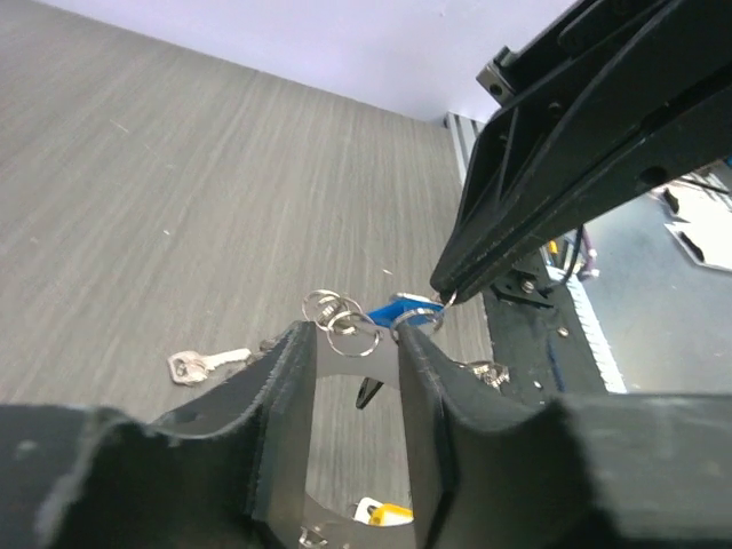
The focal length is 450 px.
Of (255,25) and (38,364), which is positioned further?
(255,25)

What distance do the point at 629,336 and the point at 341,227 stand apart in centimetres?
31.1

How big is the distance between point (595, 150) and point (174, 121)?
463 mm

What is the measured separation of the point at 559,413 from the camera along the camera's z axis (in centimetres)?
4.0

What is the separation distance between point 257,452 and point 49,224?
0.356 meters

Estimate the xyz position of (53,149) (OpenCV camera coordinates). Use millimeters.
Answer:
(-283, -115, 401)

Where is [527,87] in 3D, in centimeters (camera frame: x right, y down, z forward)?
(6.7, -7.9, 18.6)

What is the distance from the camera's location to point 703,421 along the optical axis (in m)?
0.034

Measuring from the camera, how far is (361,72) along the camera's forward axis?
66.2 cm

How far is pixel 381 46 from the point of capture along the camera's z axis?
2.084ft

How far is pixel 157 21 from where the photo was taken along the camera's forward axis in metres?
0.625

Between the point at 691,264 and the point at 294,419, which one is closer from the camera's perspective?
the point at 294,419

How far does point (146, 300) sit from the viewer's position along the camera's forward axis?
1.052ft

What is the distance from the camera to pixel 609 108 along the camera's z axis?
5.28 inches

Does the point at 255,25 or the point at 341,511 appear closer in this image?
the point at 341,511

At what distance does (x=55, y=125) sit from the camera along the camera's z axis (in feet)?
1.392

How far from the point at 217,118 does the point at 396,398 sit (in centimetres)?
38.5

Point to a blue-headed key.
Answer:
(396, 311)
